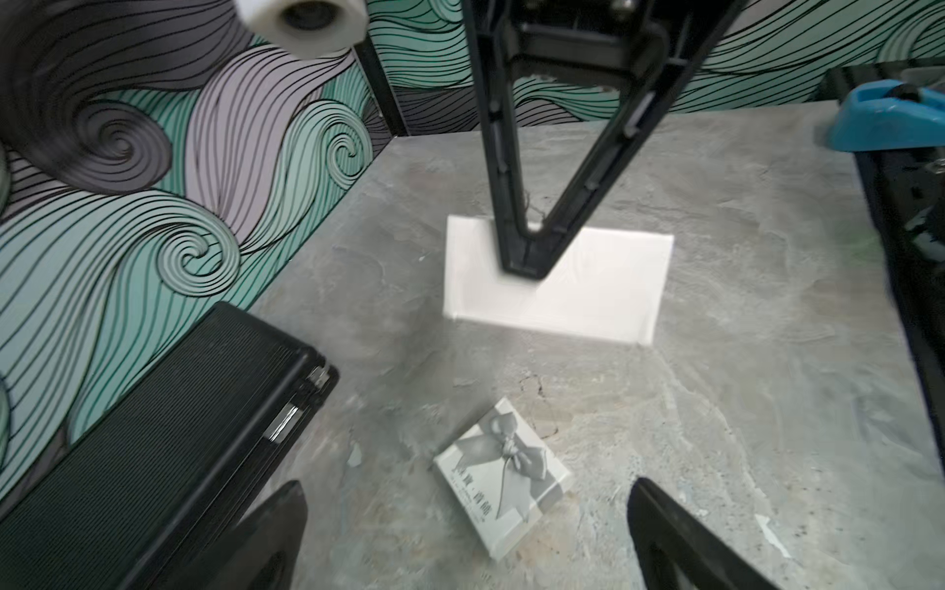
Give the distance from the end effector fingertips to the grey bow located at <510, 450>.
0.158m.
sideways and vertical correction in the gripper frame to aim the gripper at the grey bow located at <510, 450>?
Right by 0.032m, down by 0.112m.
